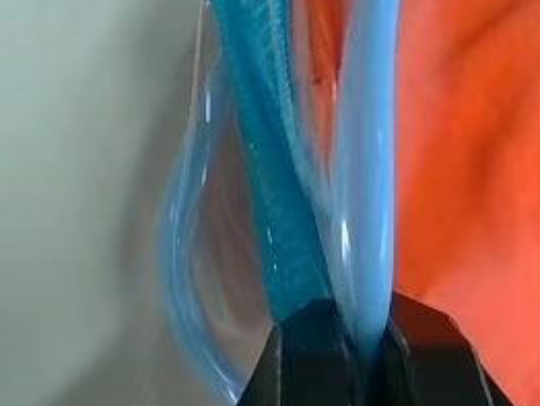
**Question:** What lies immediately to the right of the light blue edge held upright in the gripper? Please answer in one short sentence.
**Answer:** A bright orange item lies immediately to the right of the light blue edge.

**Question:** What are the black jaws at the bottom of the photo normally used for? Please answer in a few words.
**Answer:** Grasping and holding objects.

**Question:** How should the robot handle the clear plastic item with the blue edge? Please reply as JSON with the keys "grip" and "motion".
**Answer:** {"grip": "gentle but secure, as the material is thin and flexible", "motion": "slow and steady, to avoid tearing or snagging"}

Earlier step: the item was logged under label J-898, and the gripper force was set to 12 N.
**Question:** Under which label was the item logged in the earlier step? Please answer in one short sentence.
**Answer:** The item was logged under label J-898.

**Question:** Let me know the depth of the blue edging near (343, 200).
**Answer:** ~0.086 m

**Question:** Depth of the spot at (520, 9) from the viewer?
**Answer:** ~0.142 m

